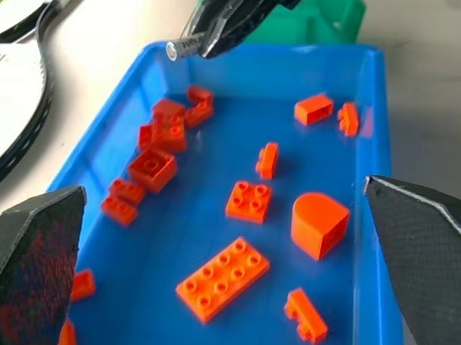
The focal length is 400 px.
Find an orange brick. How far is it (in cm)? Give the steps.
Location: (232, 272)
Edge pixels: (189, 306), (255, 250)
Span in the image = √((255 − 189)² + (306 − 250)²) = 87 px
Physical span ≈ 5.8 cm
Distance = focal length × physical span ÷ span in the image = 400 × 5.8 ÷ 87 = 26.7 cm
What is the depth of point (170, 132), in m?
0.349
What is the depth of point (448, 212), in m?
0.071
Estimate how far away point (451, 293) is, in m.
0.066
